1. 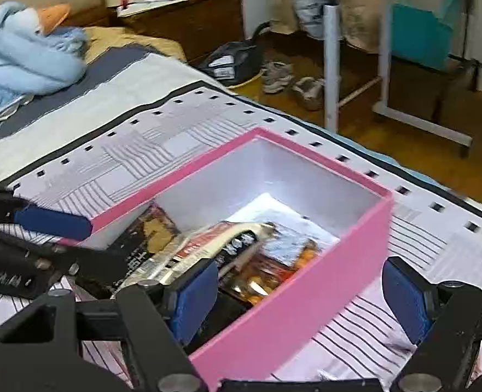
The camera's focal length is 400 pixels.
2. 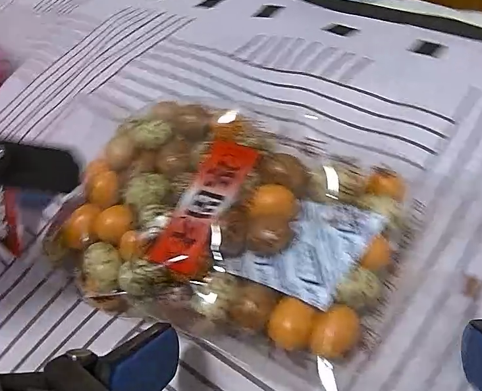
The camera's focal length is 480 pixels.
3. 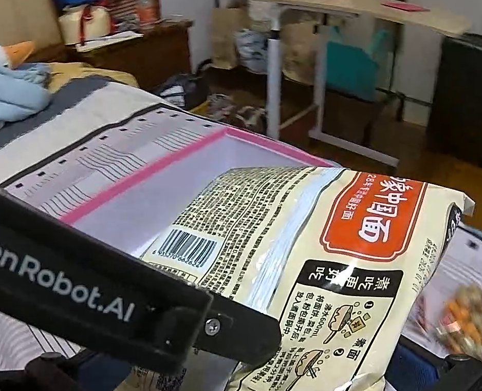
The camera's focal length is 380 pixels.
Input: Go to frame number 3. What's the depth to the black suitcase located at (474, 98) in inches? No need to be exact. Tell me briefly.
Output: That's 50 in.
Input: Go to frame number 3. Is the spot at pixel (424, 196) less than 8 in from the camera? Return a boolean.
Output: True
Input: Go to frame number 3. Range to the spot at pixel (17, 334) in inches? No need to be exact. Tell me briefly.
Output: About 15 in.
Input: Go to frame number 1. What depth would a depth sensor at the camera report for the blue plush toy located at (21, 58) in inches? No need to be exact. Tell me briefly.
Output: Depth: 34 in.
